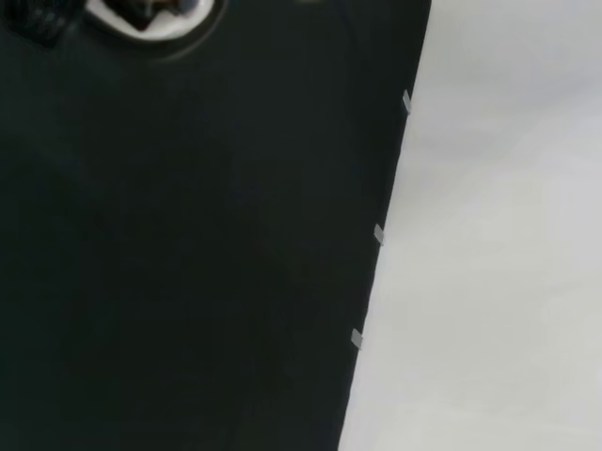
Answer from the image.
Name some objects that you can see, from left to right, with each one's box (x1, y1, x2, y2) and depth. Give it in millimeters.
- white bowl: [86, 0, 215, 42]; 440 mm
- gray tape piece: [351, 329, 363, 350]; 823 mm
- gray tape piece: [374, 224, 385, 246]; 894 mm
- gray tape piece: [403, 90, 412, 115]; 991 mm

